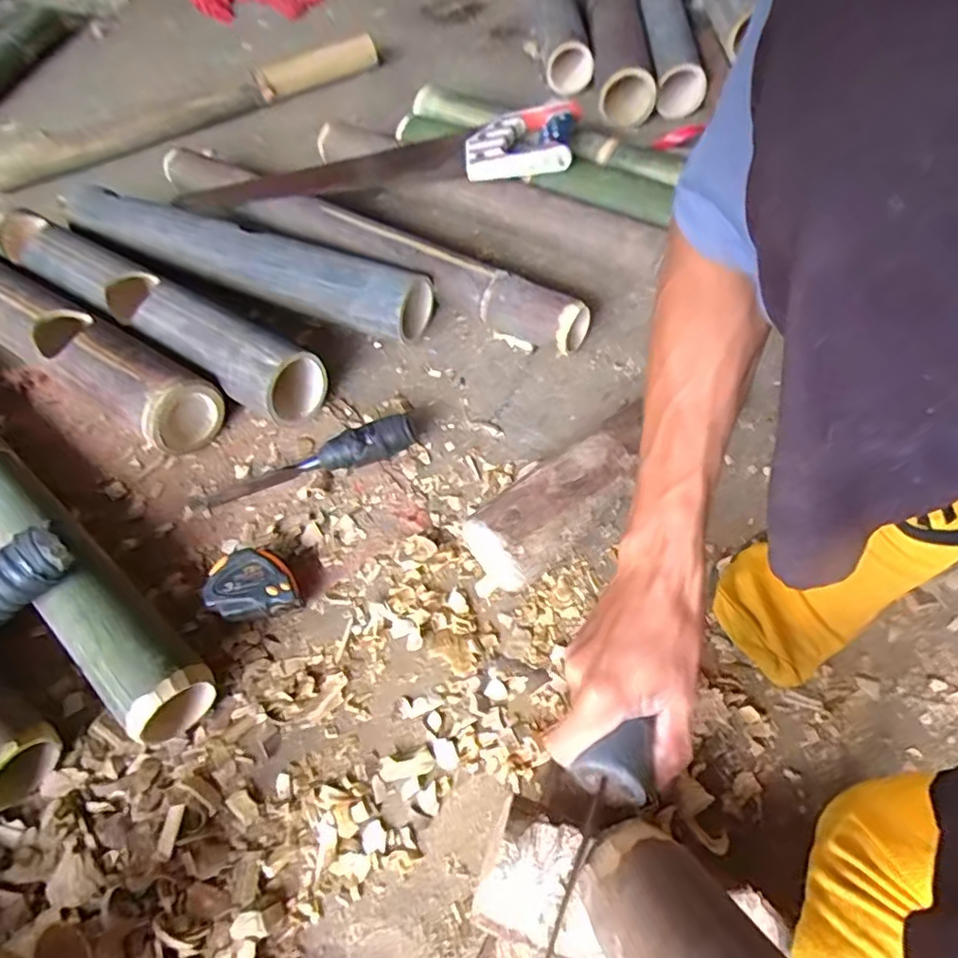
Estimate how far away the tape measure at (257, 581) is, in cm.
50.8
